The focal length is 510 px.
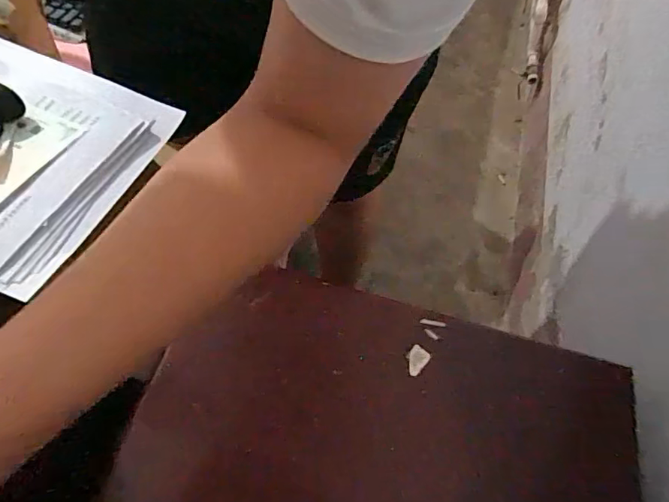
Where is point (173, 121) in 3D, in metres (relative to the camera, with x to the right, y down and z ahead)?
(-0.181, -0.146, 0.563)

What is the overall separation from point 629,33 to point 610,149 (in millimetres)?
248

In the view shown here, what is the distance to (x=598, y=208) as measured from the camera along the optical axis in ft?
2.81

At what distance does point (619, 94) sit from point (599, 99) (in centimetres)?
8.8

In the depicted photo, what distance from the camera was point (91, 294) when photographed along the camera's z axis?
0.24 meters

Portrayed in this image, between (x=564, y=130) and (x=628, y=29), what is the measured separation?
269 mm

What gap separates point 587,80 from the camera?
1.09 m

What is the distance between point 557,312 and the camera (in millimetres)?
929

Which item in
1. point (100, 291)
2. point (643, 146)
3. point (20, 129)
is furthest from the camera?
point (643, 146)

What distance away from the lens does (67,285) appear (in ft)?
0.78

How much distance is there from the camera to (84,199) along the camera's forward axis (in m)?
0.49

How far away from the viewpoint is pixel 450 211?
1575 mm

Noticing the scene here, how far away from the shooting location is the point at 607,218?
32.40 inches

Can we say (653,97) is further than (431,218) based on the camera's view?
No

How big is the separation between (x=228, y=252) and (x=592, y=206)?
32.22 inches

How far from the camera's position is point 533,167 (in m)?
1.39

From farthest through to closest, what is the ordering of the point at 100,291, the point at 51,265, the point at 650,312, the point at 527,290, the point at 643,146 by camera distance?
1. the point at 527,290
2. the point at 643,146
3. the point at 650,312
4. the point at 51,265
5. the point at 100,291

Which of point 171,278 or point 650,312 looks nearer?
point 171,278

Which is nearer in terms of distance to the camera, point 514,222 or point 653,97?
point 653,97

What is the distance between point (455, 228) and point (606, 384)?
3.328ft

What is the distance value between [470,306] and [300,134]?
115.6 centimetres

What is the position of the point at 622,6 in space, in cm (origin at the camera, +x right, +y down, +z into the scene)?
(58.0, -49.5, 100.5)

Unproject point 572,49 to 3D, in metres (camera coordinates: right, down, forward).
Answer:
(0.600, -0.512, 1.261)
